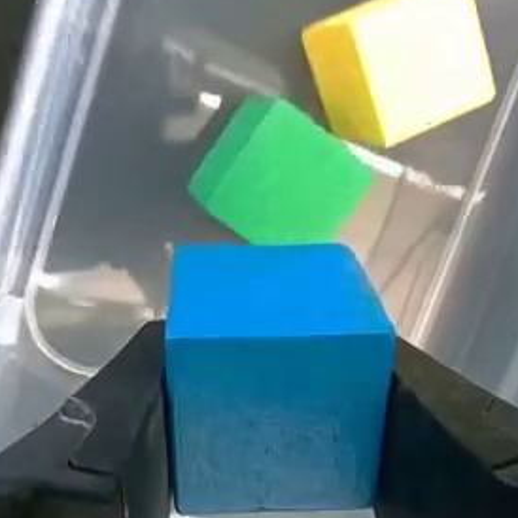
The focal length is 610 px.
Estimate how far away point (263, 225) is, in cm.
15.6
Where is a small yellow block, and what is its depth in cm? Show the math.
Pixel: (397, 53)
Endpoints: (320, 92), (483, 37)
Apparent size = √((483 − 320)² + (92 − 37)²) = 172 px
Physical size ≈ 4.3 cm
Depth = focal length × physical size ÷ apparent size = 610 × 4.3 ÷ 172 = 15.2 cm
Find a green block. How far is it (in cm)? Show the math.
Pixel: (280, 184)
Endpoints: (240, 236), (319, 127)
Apparent size = √((319 − 240)² + (236 − 127)²) = 135 px
Physical size ≈ 3.3 cm
Depth = focal length × physical size ÷ apparent size = 610 × 3.3 ÷ 135 = 14.9 cm
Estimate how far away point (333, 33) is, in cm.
15.5
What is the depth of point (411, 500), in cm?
7.7
